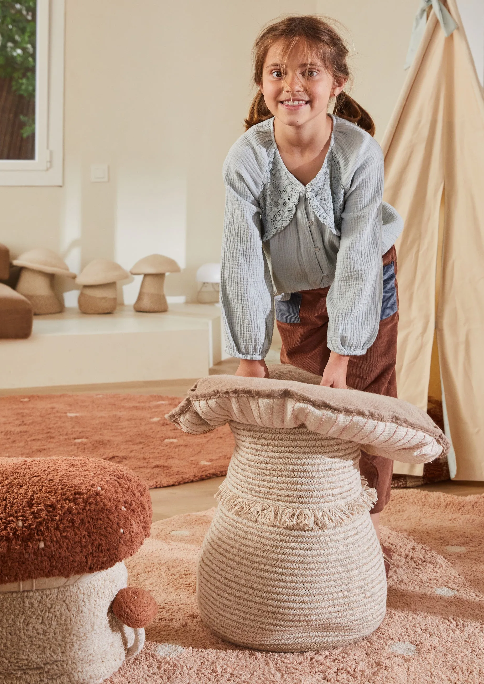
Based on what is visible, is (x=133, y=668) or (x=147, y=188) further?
(x=147, y=188)

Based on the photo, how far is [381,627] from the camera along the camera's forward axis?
3.86ft

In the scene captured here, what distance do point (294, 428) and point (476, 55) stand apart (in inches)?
87.9

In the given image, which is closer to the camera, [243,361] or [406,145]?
[243,361]

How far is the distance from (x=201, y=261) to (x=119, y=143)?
829 mm

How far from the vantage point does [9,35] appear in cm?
403

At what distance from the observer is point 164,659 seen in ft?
3.50

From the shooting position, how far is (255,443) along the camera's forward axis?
1.11 metres

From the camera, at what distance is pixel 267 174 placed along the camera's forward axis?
1.23m

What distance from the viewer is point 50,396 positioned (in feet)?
9.70

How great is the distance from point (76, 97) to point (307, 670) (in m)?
3.69

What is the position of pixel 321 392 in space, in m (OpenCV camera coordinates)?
(0.12, 0.07, 1.03)

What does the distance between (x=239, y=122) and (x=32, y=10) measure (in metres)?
1.30

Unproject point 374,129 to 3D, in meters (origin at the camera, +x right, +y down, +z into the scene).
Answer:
(0.26, -0.42, 1.42)

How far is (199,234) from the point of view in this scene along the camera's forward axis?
170 inches

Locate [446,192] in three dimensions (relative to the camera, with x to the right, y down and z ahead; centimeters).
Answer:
(57, -42, 201)

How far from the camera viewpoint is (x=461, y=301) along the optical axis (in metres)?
2.00

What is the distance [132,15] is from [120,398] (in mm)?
2359

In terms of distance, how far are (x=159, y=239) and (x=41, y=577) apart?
3482 mm

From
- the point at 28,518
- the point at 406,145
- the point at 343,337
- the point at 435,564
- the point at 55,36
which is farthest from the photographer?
the point at 55,36

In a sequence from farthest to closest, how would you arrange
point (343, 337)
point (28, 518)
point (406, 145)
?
point (406, 145), point (343, 337), point (28, 518)

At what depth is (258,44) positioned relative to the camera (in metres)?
1.23

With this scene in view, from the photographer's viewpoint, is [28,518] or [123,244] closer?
[28,518]
